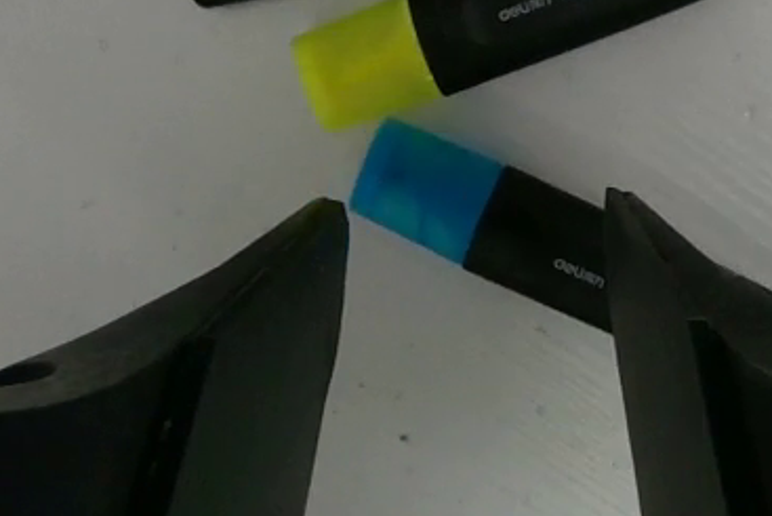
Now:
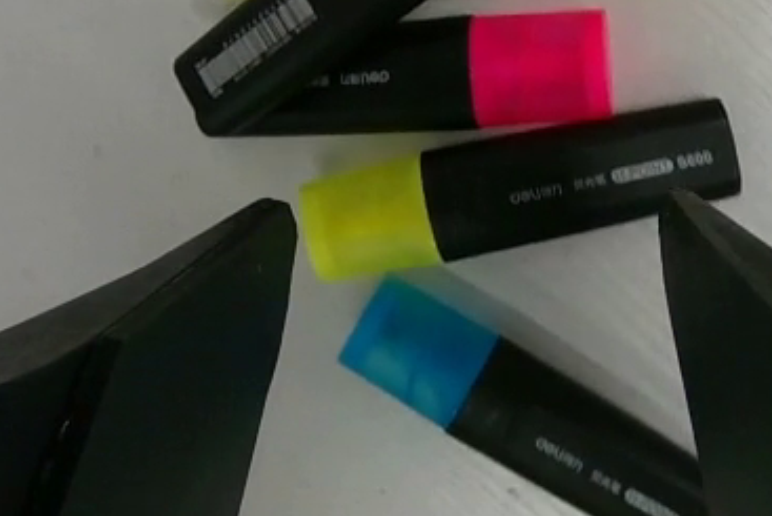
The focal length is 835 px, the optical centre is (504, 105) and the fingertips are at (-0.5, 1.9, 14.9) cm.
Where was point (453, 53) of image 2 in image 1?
out of view
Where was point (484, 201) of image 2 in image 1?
[475, 26]
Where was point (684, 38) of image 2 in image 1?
out of view
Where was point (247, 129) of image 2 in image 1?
out of view
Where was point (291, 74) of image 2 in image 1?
out of view
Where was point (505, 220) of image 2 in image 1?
[498, 42]
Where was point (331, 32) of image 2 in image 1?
out of view
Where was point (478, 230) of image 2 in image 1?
[473, 57]
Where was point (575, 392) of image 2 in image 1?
[587, 213]
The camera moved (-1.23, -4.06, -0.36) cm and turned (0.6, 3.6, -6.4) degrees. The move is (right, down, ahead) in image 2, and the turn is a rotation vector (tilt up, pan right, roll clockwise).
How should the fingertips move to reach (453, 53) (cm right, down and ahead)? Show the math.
In image 1: out of view, so can't triangulate
Depth: about 19.5 cm
Right of the camera = (x - centre x) * depth / focal length = (453 - 504) * 19.5 / 835 = -1.2 cm
Down from the camera = (y - centre y) * depth / focal length = (53 - 105) * 19.5 / 835 = -1.2 cm
From the fingertips = (right, down, depth) - fingertips = (-1.2, -1.2, 19.5) - (-0.5, 1.9, 14.9) = (-0.7, -3.1, 4.6) cm
Between the fingers? no
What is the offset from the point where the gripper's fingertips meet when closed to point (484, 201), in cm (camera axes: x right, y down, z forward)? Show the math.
In image 1: (475, 26)
Lens distortion: small
With the camera's turn undone = (475, 26) rotated by (-0.6, -3.6, 6.4) degrees = (431, 29)
Shift in y = 29 - 201 = -172 px
Pixels from centre = 29 - 105 = -76 px
Depth = (focal length * move down - pixels from centre * move ahead) / shift = (835 * (-4.06) - (-76) * (-0.36)) / (-172) = (-3390.1 - 27.36) / (-172) = -3417.46 / (-172) = 19.9 cm
Right of the camera = (x - centre x) * depth / focal length = (484 - 504) * 19.9 / 835 = -0.5 cm
Down from the camera = (y - centre y) * depth / focal length = (201 - 105) * 19.9 / 835 = 2.3 cm
From the fingertips = (right, down, depth) - fingertips = (-0.5, 2.3, 19.9) - (-0.5, 1.9, 14.9) = (0.0, 0.4, 5.0) cm
Between the fingers? no
